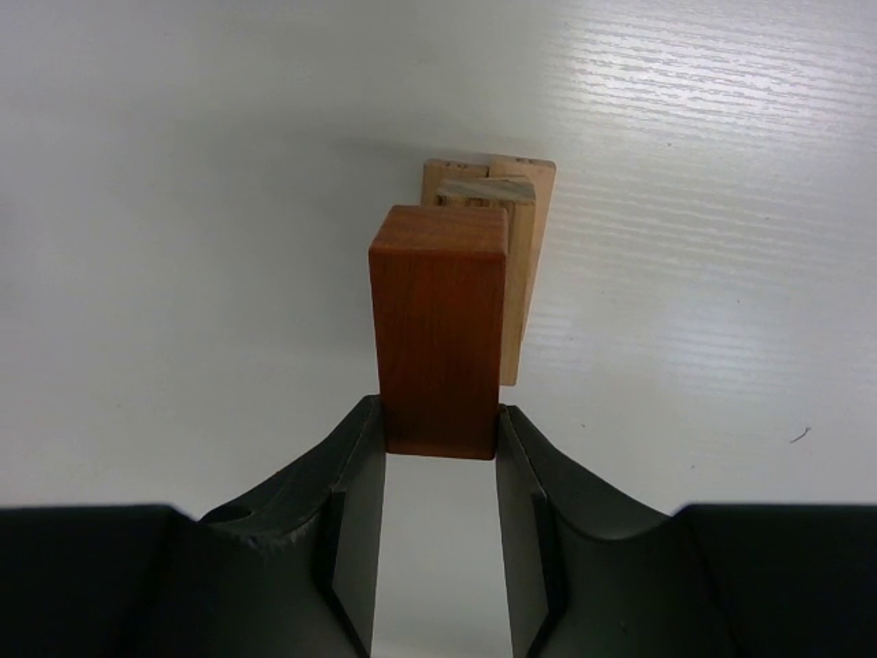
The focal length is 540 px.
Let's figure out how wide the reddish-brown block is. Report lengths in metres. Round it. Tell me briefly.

Roughly 0.03 m.

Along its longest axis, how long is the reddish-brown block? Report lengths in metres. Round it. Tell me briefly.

Best guess, 0.06 m.

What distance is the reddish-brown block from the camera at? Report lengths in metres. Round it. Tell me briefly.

Looks like 0.12 m.

